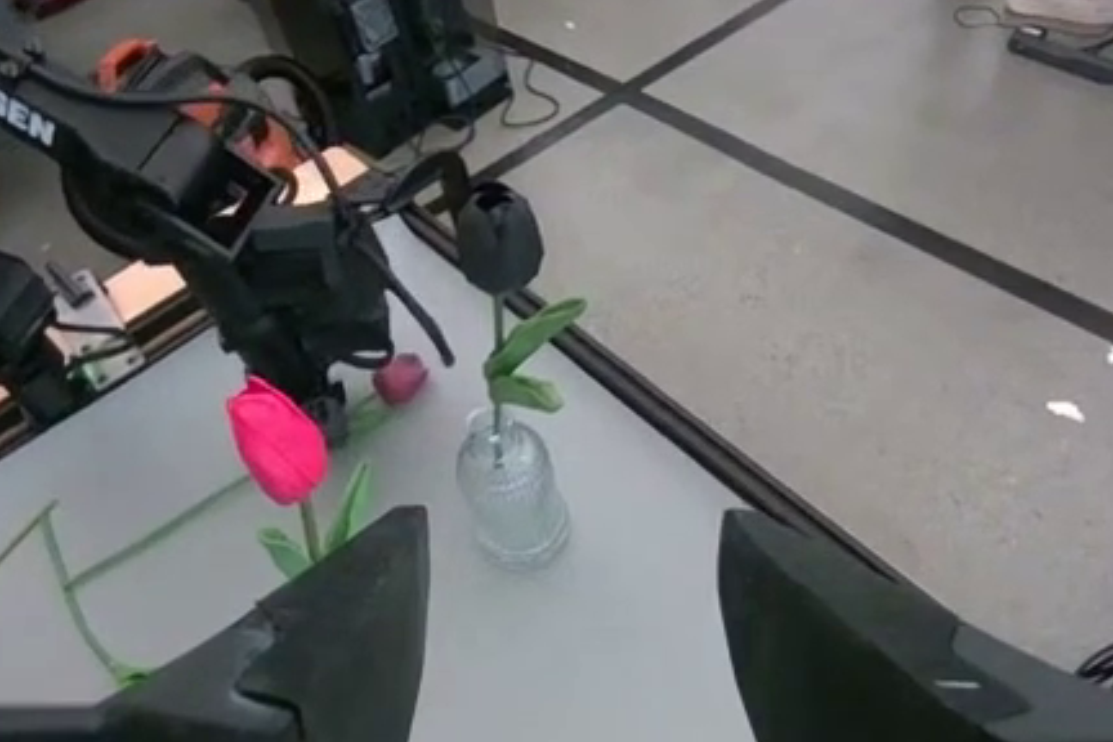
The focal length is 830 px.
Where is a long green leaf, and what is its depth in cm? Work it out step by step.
Location: (534, 333)
Opposite edges: (485, 374), (574, 300)
Apparent size = sqrt((574 - 485)**2 + (374 - 300)**2) = 116 px
Real size ~ 5.5 cm
Depth = focal length * real size / apparent size = 830 * 5.5 / 116 = 39.4 cm
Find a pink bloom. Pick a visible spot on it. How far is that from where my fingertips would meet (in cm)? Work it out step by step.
Where the fingertips would meet: pixel (581, 536), depth ~ 10.9 cm
Pink bloom: pixel (276, 436), depth ~ 27.8 cm
Ahead = object depth - fingertip depth = 27.8 - 10.9 = 16.9 cm
Right of the fingertips ~ -8.5 cm
Down from the fingertips ~ -0.5 cm
Distance = sqrt(ahead**2 + right**2 + down**2) = sqrt(16.9**2 + (-8.5)**2 + (-0.5)**2) = 18.9 cm
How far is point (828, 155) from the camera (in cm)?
210.1
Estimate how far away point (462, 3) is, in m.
2.34
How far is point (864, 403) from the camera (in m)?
1.61
